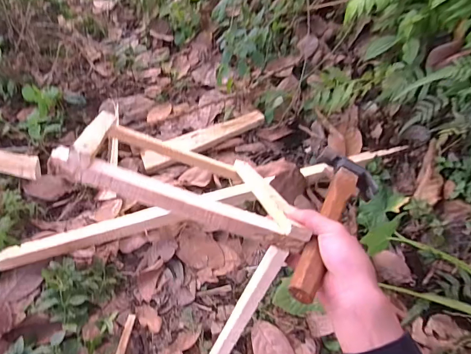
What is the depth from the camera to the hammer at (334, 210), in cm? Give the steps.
Opposite edges: (345, 156), (308, 304)
True size across the view ≈ 18.8 cm
Apparent size = √((345 − 308)² + (304 − 156)²) = 153 px
Focal length ≈ 340 px
Depth = focal length × true size ÷ apparent size = 340 × 18.8 ÷ 153 = 41.8 cm
